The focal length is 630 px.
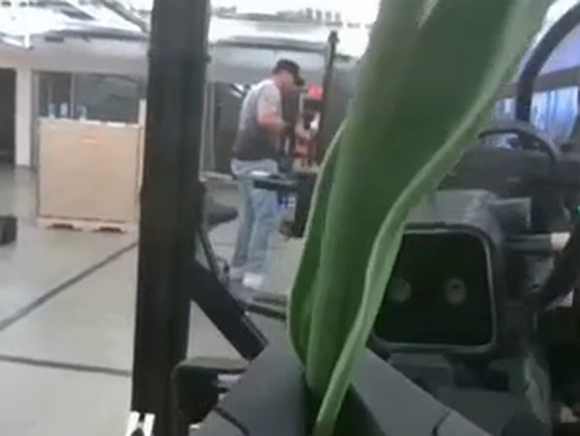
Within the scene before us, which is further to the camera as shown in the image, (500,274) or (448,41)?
(500,274)

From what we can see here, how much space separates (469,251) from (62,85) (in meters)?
5.273

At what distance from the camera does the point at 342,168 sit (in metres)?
0.079

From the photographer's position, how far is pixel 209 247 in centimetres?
48.9

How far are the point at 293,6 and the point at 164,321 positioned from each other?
3.456m

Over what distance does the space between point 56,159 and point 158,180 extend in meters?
5.067

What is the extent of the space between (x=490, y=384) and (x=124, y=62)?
5033 millimetres

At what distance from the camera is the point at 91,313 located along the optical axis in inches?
143.77

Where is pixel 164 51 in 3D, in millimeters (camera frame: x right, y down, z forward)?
(-90, -119, 449)

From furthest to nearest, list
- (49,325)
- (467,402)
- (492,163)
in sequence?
1. (49,325)
2. (492,163)
3. (467,402)

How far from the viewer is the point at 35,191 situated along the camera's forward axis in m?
5.184

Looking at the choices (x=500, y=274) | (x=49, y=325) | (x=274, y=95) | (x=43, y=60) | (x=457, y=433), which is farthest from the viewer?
(x=43, y=60)

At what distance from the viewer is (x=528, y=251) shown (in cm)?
20.4

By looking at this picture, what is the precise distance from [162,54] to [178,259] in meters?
0.149

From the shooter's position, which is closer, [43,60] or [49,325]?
[49,325]

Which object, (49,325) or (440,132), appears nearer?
(440,132)

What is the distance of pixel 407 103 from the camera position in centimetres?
7.6

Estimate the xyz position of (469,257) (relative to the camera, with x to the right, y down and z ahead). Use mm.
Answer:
(56, 13, 200)

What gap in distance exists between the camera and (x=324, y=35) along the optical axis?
12.400 feet

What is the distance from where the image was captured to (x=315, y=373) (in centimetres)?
8.7

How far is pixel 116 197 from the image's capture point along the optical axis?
5.177 meters

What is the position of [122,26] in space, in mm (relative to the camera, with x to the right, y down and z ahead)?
(-1286, -1462, 4770)
